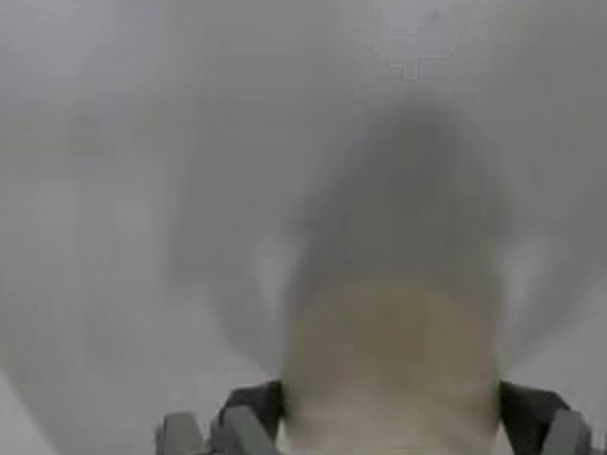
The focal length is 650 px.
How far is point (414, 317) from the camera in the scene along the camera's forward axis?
234 mm

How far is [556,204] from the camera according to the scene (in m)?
0.24

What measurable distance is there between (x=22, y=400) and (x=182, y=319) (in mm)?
59

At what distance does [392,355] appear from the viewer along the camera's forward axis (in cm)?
23.1

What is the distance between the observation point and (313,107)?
241 mm

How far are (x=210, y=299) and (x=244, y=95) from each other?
2.98 inches

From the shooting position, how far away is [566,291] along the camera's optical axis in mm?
239

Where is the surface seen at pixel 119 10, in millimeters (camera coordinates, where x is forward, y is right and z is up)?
(235, -64, 76)

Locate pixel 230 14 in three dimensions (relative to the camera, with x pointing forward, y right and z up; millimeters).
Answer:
(239, -26, 77)

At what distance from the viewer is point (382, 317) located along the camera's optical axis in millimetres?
235

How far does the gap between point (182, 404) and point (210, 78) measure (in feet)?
0.39

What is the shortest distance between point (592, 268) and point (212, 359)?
0.15m

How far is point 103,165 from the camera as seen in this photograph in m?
0.24

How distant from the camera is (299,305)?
242 mm

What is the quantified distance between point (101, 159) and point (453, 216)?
5.10 inches

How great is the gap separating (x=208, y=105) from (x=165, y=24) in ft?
0.10

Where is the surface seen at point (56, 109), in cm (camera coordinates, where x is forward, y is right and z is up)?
(23.4, -8.5, 4.1)

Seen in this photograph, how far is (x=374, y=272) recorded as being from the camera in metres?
0.24
